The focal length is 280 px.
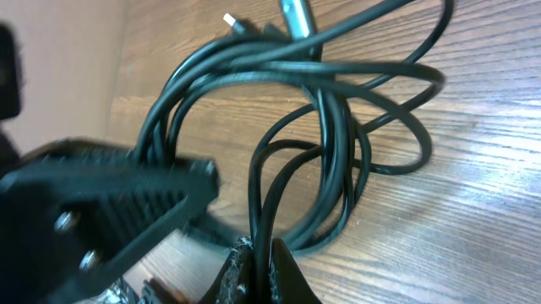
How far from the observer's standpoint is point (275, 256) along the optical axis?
0.250ft

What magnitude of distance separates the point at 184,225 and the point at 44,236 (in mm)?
54

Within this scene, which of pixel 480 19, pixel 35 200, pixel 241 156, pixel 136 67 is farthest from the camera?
pixel 136 67

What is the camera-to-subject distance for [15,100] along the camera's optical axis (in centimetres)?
12.5

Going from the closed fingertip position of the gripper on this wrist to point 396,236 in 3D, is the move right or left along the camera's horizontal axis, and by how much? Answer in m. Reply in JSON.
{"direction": "right", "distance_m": 0.124}

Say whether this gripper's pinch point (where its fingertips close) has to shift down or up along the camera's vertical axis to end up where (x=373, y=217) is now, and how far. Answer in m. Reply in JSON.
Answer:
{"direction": "down", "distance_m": 0.034}

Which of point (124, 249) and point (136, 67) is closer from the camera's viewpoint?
point (124, 249)

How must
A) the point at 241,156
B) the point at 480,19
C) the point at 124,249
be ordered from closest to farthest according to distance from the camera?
1. the point at 124,249
2. the point at 480,19
3. the point at 241,156

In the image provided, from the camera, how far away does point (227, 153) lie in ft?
1.444

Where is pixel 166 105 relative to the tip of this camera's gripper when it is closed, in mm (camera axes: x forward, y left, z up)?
(19, 42, 54)

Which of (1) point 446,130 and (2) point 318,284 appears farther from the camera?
(2) point 318,284

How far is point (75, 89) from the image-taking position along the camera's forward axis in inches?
29.37

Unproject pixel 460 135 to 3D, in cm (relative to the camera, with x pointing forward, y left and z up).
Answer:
(23.9, -16.9, 1.3)

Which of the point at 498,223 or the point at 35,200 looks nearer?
the point at 35,200

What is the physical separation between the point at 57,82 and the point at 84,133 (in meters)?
0.145

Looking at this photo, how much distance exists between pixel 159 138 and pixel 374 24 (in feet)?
0.916

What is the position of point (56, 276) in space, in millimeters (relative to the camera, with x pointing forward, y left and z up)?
(112, 87, -52)

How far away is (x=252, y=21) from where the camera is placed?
17.26 inches

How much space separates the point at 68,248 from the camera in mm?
111

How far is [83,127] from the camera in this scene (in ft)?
2.512

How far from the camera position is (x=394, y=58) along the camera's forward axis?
0.284 meters

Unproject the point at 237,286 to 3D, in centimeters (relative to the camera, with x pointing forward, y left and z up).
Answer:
(6.1, 0.7, -3.1)

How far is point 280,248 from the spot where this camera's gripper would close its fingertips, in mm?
15

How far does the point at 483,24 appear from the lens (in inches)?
9.35

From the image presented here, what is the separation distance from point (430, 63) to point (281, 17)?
8.79 inches

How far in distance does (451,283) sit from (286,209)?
0.183 meters

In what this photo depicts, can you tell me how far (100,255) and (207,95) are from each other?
1.322 ft
